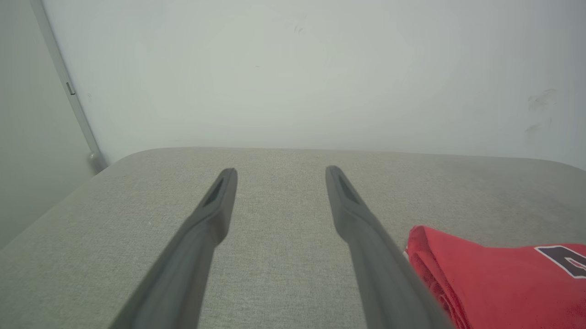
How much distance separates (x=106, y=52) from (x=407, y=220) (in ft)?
2.71

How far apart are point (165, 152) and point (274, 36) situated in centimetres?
39.3

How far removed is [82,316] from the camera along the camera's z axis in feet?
0.64

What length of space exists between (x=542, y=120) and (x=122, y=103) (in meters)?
1.29

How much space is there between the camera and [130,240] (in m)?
0.27

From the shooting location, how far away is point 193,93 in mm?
648

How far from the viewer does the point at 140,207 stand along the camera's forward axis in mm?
327

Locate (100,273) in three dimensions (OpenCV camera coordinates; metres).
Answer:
(-0.206, 0.127, 0.234)

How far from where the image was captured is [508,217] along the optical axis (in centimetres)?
31.2

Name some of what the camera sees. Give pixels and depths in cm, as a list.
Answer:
- garment [494,283]: 19.4 cm
- grey strip [68,86]: 63.7 cm

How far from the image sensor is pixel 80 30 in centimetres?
57.7

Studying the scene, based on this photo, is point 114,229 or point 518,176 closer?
point 114,229

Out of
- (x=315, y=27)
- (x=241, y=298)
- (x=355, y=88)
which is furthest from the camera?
(x=355, y=88)

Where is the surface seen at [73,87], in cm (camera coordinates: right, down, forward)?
(-65.6, -20.6, 64.9)

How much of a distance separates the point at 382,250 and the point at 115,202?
40.8cm

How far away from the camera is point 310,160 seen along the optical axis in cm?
46.5

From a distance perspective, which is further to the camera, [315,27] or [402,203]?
[315,27]

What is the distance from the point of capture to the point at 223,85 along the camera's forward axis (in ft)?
2.09
